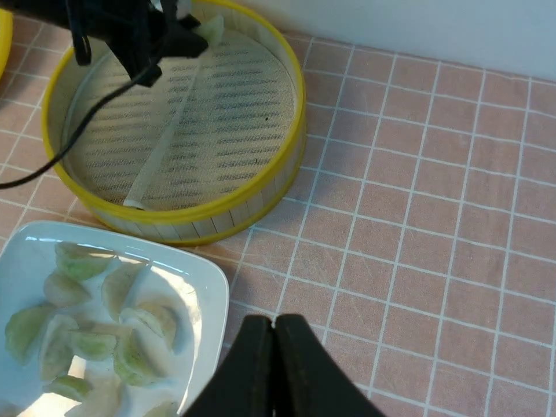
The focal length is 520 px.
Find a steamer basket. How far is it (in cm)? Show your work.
Position in the image: (224, 175)
Opposite edges: (122, 232), (287, 43)
Size in the image = √((287 − 122)² + (232 − 43)²) = 251 px
True size ≈ 25.2 cm
Distance from the camera = focal length × true size / size in the image = 520 × 25.2 / 251 = 52.2 cm
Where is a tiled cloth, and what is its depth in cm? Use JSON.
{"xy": [432, 245], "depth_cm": 51.2}
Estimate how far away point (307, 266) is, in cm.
51.5
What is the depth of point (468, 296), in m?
0.489
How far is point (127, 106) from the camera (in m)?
0.571
